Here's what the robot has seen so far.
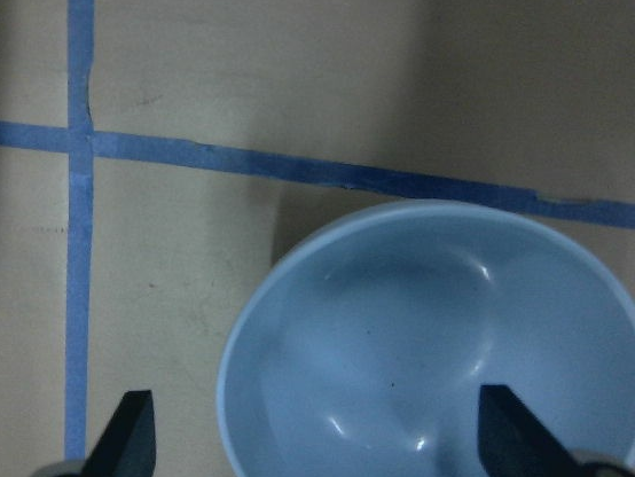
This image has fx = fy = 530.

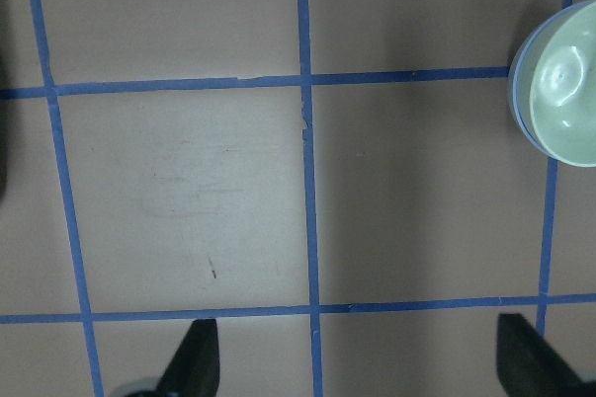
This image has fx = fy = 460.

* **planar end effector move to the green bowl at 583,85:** Right by 23.1 cm; up by 9.8 cm
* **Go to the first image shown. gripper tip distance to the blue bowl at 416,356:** 6.8 cm
